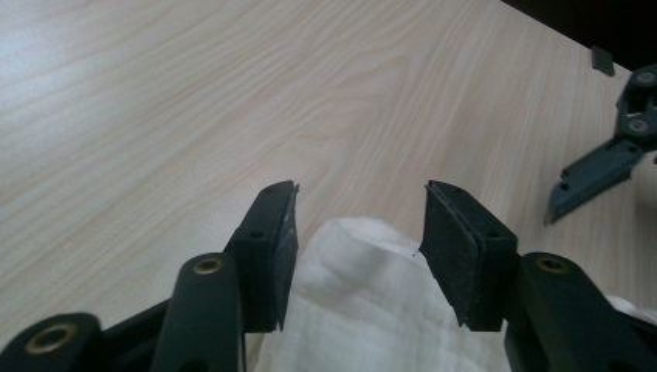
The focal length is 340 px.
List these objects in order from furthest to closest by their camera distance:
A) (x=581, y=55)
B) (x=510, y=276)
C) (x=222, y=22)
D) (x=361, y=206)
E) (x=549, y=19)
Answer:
(x=549, y=19) > (x=581, y=55) > (x=222, y=22) > (x=361, y=206) > (x=510, y=276)

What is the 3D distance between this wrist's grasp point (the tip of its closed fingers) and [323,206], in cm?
4.8

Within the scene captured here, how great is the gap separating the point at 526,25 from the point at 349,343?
14.02 inches

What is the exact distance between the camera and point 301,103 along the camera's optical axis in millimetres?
194

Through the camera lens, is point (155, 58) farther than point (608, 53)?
No

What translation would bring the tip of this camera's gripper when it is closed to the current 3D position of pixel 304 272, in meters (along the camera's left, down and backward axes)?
(0.020, 0.028, -0.027)

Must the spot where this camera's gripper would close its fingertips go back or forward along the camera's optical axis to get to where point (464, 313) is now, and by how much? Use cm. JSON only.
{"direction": "back", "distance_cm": 3.8}

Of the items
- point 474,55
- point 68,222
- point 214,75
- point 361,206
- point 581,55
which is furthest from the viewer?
point 581,55

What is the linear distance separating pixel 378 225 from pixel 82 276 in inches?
4.70

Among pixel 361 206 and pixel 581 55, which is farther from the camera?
pixel 581 55

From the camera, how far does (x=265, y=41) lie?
0.22m

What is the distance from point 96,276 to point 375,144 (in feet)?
0.47

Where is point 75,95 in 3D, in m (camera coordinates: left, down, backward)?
(0.121, -0.043, -0.159)

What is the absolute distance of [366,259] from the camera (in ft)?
0.49

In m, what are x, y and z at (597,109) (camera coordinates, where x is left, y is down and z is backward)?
(-0.224, -0.064, -0.278)

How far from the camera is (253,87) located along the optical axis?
0.19 meters

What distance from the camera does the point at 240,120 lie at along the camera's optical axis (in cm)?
17.7

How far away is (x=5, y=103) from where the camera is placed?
149 millimetres

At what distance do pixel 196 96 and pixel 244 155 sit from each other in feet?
0.15

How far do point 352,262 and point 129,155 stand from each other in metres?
0.11

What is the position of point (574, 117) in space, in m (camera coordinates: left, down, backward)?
(-0.193, -0.055, -0.263)

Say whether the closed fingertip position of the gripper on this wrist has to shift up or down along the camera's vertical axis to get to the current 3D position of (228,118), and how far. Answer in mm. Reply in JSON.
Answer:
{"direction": "up", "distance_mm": 43}

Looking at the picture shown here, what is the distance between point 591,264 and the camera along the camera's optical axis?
0.601ft

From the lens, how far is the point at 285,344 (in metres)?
0.12

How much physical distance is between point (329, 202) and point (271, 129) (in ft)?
0.17

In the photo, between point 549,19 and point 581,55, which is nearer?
point 581,55

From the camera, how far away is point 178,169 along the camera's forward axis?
152 mm
